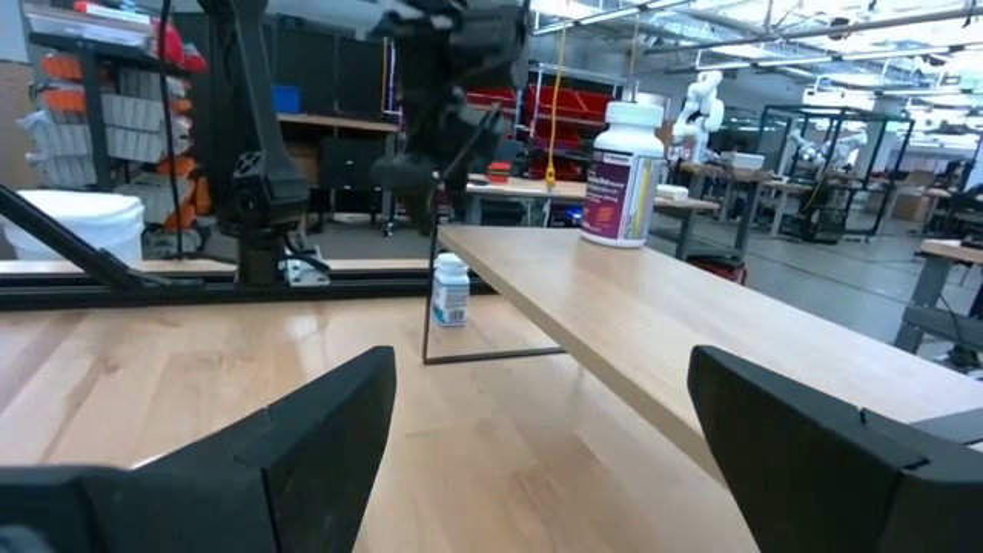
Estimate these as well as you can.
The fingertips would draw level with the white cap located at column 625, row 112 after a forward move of 14.8 in.
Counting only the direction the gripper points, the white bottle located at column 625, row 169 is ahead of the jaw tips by 14.2 in.
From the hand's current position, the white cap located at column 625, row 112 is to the right.
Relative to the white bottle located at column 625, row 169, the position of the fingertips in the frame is lower.
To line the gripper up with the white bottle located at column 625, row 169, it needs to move 4.3 in to the right.
